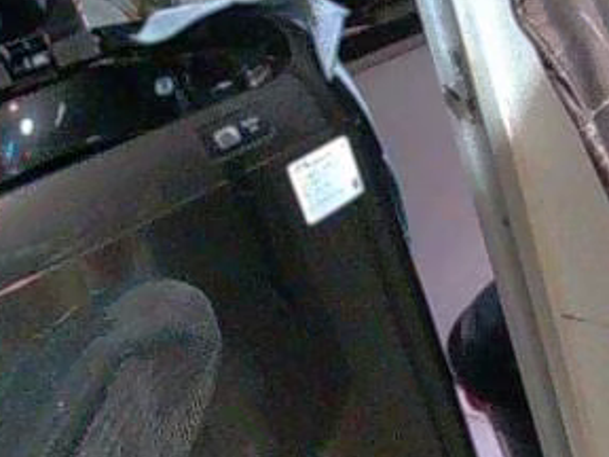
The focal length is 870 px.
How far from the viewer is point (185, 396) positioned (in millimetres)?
94

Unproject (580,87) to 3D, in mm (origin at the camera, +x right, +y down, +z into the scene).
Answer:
(138, -70, 418)

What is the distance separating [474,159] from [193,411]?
0.608 metres

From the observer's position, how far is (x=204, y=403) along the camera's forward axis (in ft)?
0.343

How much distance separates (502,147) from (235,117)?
20.1 centimetres

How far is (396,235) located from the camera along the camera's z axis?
2.369 ft

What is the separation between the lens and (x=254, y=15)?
72.1 cm

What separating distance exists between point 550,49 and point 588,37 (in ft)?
0.071

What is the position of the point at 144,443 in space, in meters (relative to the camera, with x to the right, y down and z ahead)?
(-0.015, 0.020, 0.083)

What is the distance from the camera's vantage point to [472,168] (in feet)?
2.258

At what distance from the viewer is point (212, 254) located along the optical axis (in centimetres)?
61.4

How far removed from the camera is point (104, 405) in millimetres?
74

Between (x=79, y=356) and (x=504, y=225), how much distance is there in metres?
0.635

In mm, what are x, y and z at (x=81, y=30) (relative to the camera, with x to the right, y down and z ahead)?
(-204, -183, 834)

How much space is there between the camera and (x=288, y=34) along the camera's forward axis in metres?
0.686

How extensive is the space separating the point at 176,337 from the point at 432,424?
0.688 metres

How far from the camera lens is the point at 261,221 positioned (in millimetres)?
636
